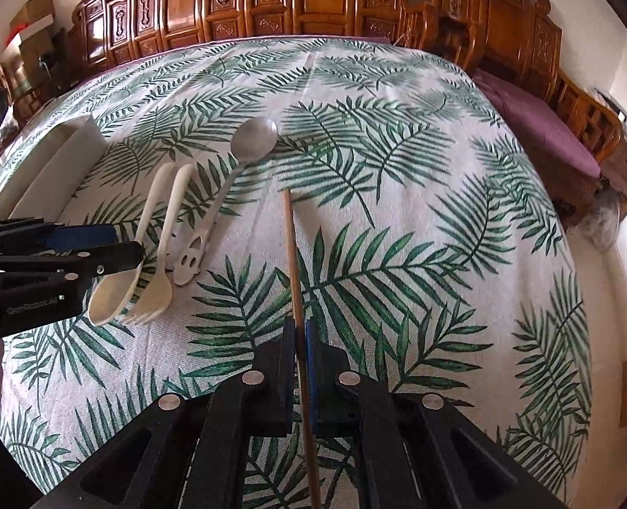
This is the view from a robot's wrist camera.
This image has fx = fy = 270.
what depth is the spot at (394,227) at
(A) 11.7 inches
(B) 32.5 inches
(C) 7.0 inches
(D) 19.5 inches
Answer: (C)
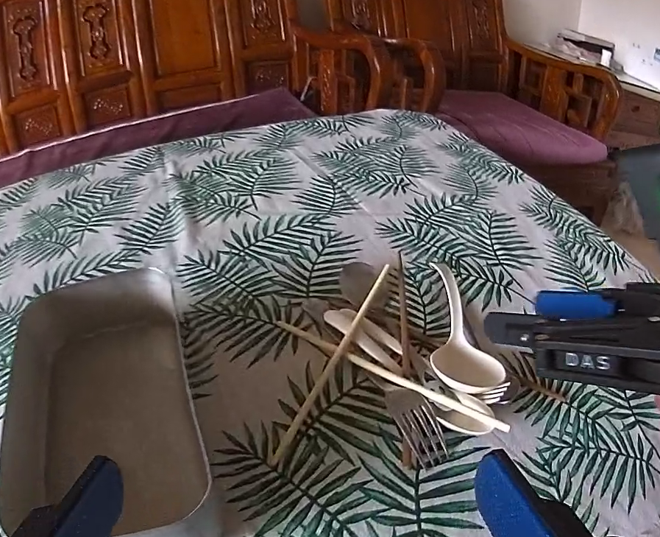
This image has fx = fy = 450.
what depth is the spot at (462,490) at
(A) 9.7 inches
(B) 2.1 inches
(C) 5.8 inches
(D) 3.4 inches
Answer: (A)
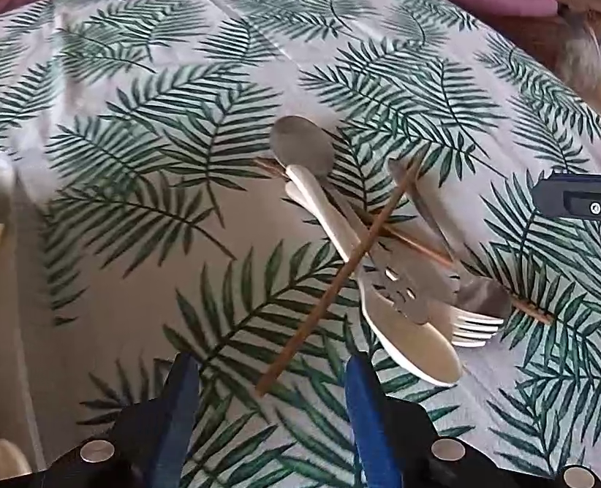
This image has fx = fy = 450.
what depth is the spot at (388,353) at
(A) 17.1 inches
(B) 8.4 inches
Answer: (B)
